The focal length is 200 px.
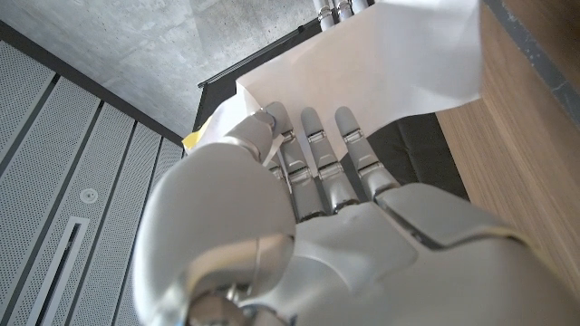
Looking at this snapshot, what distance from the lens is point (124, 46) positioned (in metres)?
0.968

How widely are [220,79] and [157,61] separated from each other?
0.351 meters

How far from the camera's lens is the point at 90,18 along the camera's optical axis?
864 millimetres

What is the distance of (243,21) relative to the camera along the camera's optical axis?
0.898 meters

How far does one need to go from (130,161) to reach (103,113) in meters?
0.280

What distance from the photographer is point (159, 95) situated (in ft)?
4.010

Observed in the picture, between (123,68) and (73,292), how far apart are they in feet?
3.316

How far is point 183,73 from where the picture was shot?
110.3 cm

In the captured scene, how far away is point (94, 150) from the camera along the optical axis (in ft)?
3.564

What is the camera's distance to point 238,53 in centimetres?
102.3

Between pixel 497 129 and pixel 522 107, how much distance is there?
0.053 meters

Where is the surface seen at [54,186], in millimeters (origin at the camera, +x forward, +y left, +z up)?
(937, 1071, -76)

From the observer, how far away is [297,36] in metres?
0.854

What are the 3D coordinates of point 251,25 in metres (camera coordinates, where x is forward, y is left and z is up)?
(0.914, 0.154, 0.594)

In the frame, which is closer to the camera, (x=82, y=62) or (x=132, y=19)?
(x=132, y=19)

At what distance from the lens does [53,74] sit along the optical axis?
3.345 feet

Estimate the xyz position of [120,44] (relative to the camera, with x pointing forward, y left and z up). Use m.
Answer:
(0.960, 0.784, 0.541)

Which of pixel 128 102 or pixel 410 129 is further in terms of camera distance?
pixel 128 102

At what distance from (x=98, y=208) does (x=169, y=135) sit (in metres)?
0.607

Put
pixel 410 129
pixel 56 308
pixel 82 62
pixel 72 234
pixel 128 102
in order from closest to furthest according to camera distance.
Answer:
pixel 410 129
pixel 56 308
pixel 72 234
pixel 82 62
pixel 128 102

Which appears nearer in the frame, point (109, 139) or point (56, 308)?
point (56, 308)

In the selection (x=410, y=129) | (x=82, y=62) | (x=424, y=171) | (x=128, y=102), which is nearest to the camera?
(x=424, y=171)

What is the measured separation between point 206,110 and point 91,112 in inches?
28.26
